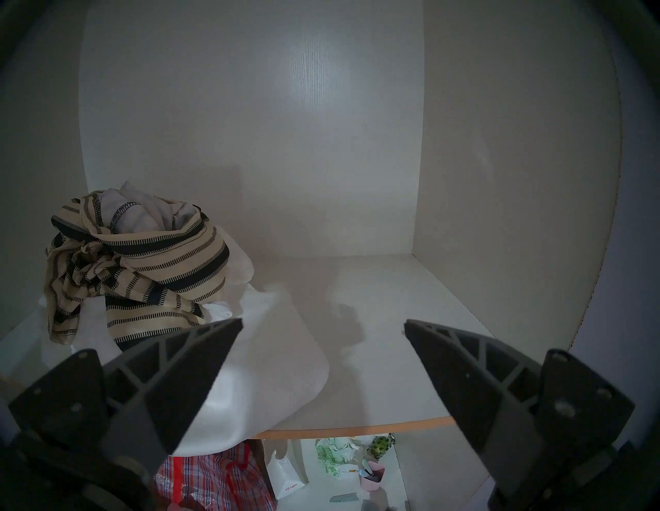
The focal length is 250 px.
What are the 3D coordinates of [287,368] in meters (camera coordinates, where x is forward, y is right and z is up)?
(0.267, -0.042, -0.127)

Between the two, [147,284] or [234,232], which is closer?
[147,284]

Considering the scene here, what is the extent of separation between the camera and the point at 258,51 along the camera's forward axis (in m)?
0.54

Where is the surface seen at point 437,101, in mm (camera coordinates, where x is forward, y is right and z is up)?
(531, 256, 346)

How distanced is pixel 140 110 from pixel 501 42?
80.2cm

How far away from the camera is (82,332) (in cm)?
22.6

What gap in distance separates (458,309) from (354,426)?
0.32m

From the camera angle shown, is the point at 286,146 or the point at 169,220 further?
the point at 286,146

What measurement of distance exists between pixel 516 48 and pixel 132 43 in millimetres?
854

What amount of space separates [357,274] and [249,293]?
0.977ft

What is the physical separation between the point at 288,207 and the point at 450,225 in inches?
16.02

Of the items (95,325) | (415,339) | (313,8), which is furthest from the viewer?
(313,8)

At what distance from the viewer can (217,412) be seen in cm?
23.6

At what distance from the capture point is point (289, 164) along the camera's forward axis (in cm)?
64.1

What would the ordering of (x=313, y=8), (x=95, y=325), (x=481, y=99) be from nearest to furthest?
(x=95, y=325) → (x=481, y=99) → (x=313, y=8)

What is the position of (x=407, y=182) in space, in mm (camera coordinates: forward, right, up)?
(671, 221, 191)

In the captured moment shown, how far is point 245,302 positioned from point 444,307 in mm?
366

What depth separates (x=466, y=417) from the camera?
6.8cm

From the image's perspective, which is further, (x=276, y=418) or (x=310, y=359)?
(x=310, y=359)

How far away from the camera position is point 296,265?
673 mm

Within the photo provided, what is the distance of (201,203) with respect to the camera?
0.66 m

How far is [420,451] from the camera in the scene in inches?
25.64

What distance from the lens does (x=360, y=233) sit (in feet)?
2.35
